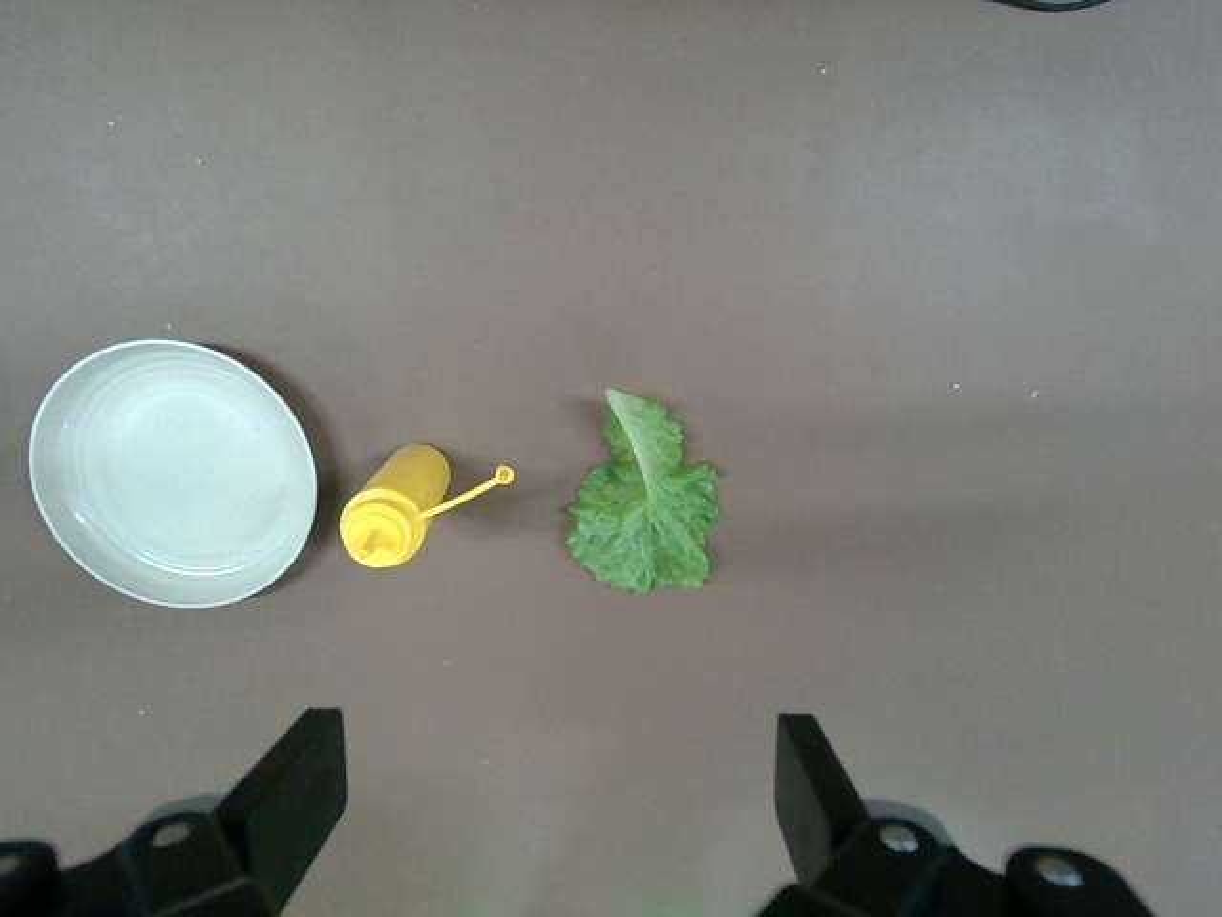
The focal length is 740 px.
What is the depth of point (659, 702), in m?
0.614
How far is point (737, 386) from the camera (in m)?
0.556
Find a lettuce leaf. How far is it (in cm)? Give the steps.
Position in the image: (646, 507)
Opposite edges: (623, 589), (677, 424)
Apparent span = sqrt((677 - 623)^2 + (589 - 424)^2) = 174 px
Real span: about 13.6 cm
Distance from the camera = focal length * real span / apparent span = 740 * 13.6 / 174 = 57.8 cm
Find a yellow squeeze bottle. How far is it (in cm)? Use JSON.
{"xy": [388, 516], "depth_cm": 41.1}
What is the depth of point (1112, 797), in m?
0.663
